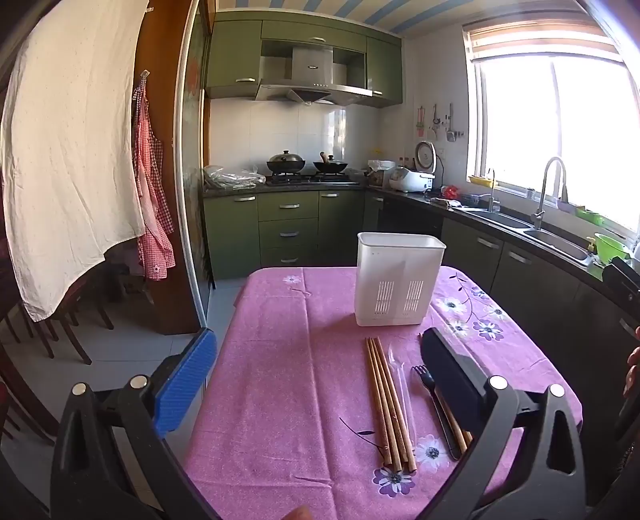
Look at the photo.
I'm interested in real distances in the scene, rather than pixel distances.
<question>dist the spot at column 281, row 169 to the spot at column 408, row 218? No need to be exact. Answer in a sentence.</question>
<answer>It comes to 107 centimeters.</answer>
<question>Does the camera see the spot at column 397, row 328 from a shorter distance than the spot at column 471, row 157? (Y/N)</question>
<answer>Y</answer>
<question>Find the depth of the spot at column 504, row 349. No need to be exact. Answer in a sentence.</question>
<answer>It's roughly 34 centimeters from the lens.</answer>
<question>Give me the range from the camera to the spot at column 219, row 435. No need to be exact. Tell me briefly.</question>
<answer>Roughly 22 centimeters.</answer>
